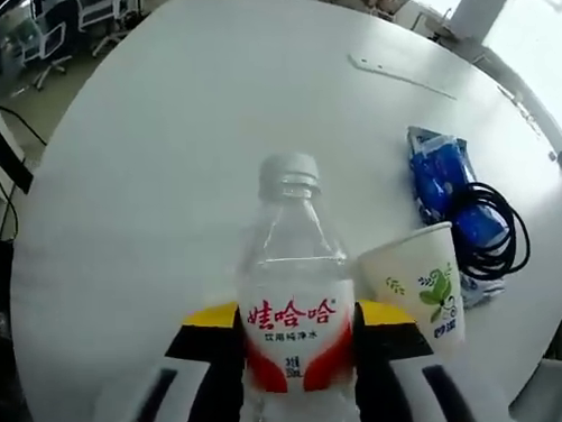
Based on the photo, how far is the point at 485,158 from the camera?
11.73 inches

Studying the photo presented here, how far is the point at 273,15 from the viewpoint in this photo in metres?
0.430

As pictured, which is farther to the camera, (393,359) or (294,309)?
(294,309)

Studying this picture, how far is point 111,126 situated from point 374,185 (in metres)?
0.286

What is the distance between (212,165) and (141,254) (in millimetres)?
94

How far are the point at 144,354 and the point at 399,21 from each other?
3.386 m

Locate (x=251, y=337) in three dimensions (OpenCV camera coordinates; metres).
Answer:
(-0.014, 0.055, 0.092)

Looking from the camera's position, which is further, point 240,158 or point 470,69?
point 470,69

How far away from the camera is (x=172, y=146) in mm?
198

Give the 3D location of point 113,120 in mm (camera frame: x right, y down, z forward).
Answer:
(-191, -97, 202)

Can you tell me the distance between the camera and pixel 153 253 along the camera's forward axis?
0.498ft

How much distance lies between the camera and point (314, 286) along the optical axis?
8.6 centimetres

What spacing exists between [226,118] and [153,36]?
32.1 centimetres

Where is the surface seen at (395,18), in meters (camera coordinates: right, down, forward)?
(1.347, -2.350, 1.905)

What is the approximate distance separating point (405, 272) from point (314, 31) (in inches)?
20.07

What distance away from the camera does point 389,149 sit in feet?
0.802

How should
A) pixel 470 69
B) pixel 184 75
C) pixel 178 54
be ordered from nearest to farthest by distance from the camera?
pixel 184 75
pixel 178 54
pixel 470 69

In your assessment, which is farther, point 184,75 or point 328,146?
point 184,75

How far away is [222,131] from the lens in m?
0.215

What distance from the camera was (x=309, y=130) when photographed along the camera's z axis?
23.4 cm

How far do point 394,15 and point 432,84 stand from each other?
2.501 m

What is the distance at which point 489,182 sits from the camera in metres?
0.268

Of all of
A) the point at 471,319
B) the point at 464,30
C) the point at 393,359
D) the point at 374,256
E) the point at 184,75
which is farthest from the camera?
the point at 464,30
